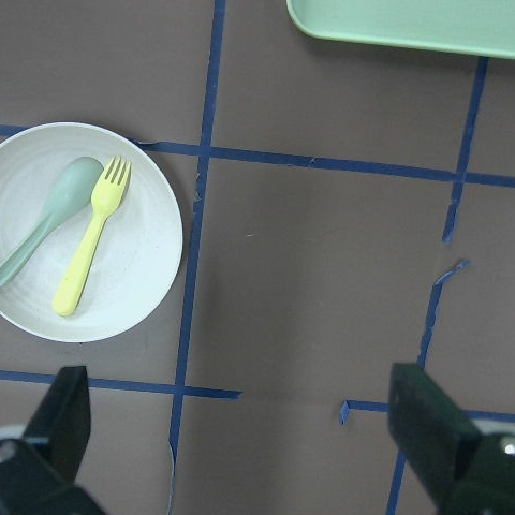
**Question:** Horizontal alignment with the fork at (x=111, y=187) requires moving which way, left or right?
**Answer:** Left.

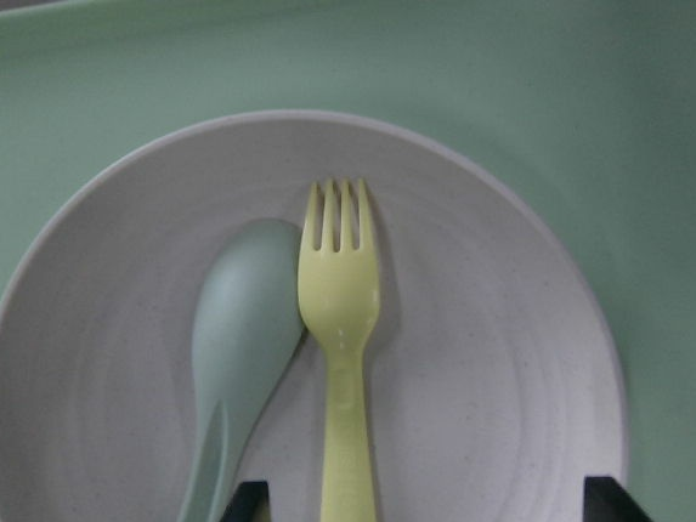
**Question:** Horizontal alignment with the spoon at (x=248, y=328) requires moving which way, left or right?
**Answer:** Left.

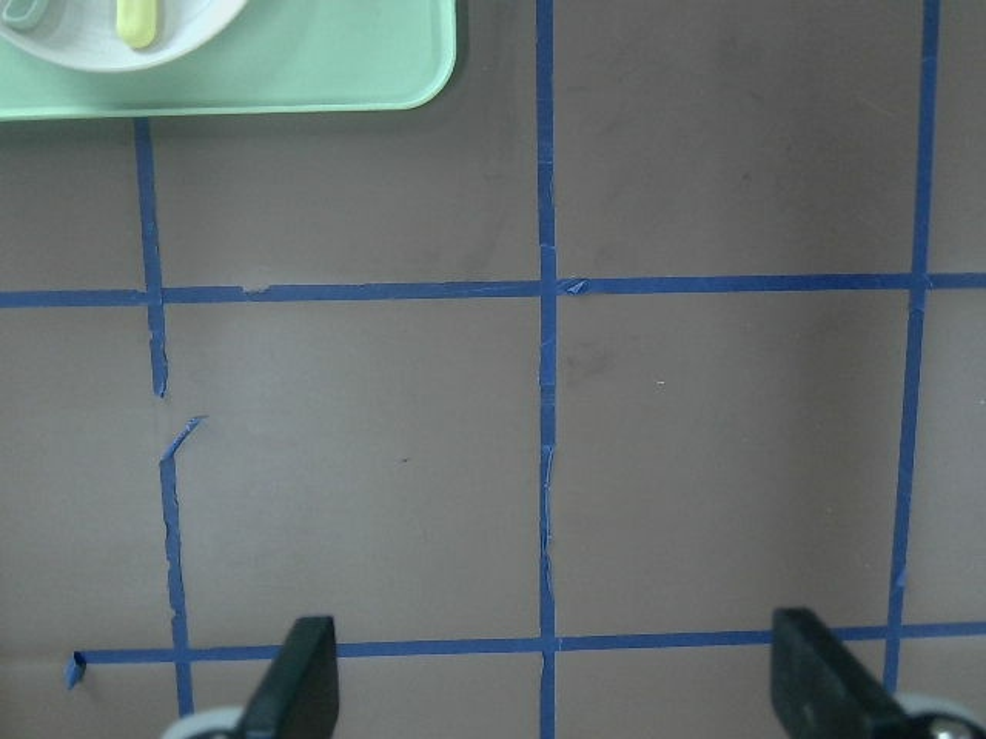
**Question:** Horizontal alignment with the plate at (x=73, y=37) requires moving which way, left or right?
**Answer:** Left.

